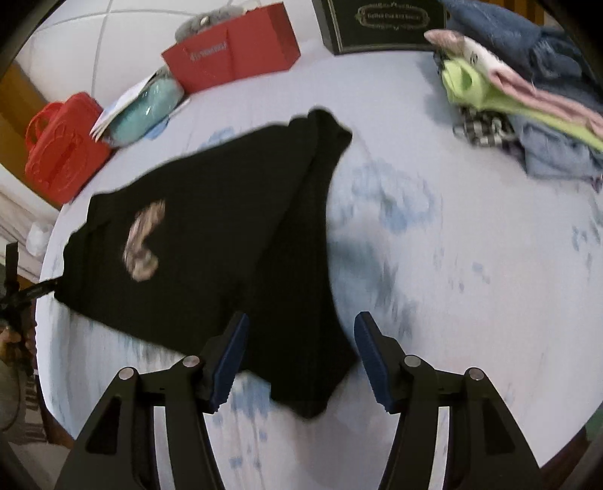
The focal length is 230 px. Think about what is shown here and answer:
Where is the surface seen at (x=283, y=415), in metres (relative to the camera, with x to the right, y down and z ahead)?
(-0.012, 0.120, 0.142)

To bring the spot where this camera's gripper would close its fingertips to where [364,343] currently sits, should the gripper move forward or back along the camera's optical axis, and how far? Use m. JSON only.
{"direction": "back", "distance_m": 0.033}

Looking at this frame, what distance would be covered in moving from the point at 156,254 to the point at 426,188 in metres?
0.286

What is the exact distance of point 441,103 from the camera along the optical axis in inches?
8.67

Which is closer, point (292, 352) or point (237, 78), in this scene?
point (292, 352)

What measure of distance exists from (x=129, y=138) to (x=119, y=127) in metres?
0.043

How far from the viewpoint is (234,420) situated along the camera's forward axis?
0.483ft

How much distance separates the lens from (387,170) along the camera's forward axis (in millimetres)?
198

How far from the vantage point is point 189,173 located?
0.258m

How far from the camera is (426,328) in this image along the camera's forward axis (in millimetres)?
142

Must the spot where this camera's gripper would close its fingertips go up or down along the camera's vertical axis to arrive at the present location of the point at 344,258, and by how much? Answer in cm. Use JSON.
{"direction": "up", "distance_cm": 3.3}

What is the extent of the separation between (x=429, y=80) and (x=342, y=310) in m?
0.371

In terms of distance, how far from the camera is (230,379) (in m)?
0.080

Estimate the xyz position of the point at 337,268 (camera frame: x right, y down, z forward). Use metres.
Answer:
(0.030, 0.011, 0.176)

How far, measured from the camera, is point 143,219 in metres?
0.258

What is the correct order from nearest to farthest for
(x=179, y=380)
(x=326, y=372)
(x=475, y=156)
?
1. (x=179, y=380)
2. (x=326, y=372)
3. (x=475, y=156)

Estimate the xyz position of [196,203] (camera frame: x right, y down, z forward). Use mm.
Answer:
(-113, -57, 235)

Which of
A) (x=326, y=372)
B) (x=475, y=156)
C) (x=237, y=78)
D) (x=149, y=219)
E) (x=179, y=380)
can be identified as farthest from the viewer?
(x=237, y=78)

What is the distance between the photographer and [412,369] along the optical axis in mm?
68

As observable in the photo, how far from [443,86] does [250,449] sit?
1.657 feet

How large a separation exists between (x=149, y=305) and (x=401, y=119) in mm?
354

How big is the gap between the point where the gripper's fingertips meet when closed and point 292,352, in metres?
0.045

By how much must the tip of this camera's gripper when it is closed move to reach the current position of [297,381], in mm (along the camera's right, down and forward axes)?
(-2, 55, 20)

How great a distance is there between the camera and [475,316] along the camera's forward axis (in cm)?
13.3

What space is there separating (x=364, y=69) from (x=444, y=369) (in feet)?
1.402

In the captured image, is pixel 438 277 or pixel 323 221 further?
pixel 323 221

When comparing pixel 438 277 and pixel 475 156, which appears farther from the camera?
pixel 475 156
